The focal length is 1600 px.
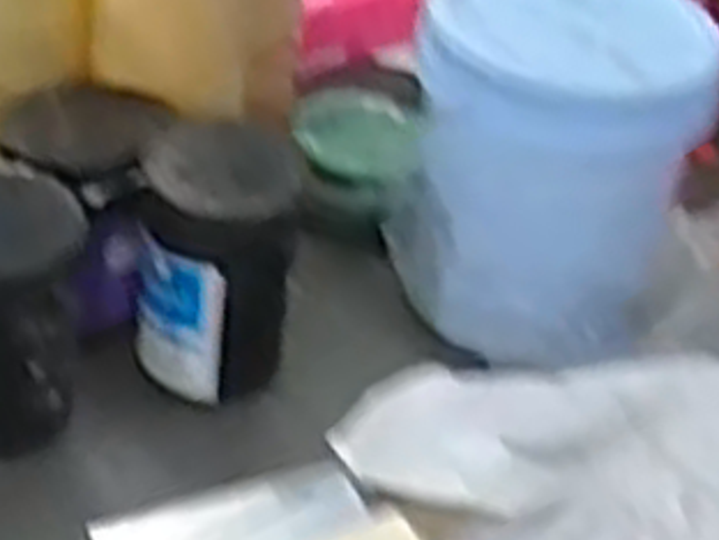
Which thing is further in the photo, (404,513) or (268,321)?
(268,321)

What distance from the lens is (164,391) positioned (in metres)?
1.086

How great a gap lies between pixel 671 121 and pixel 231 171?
0.920 feet

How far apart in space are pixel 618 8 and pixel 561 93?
0.137 m

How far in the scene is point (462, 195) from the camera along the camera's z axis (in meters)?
1.065

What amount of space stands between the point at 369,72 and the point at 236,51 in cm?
33.5

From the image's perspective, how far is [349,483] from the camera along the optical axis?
944 mm

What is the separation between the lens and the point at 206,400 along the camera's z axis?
1.064 metres

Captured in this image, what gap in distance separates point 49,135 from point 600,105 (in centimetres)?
39.7

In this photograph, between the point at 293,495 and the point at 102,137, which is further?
the point at 102,137

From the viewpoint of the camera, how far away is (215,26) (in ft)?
3.535

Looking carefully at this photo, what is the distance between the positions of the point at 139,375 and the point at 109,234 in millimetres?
102

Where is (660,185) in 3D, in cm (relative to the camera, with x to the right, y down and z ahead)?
(19.5, -5.5, 104.6)

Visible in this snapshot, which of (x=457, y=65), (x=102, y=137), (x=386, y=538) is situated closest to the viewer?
(x=386, y=538)

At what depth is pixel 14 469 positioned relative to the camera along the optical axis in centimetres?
101.6

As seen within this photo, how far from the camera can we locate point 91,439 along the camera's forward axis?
104.6 cm

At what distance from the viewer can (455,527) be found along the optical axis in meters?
0.899

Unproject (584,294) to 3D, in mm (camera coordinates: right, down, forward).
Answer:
(150, 16, 1077)

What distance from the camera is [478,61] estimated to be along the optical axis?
100.5 cm

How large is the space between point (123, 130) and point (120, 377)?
0.569ft

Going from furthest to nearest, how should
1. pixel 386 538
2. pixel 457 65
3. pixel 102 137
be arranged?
pixel 102 137 → pixel 457 65 → pixel 386 538

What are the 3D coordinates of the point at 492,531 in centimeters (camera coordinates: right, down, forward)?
(7.3, 14.5, 89.3)
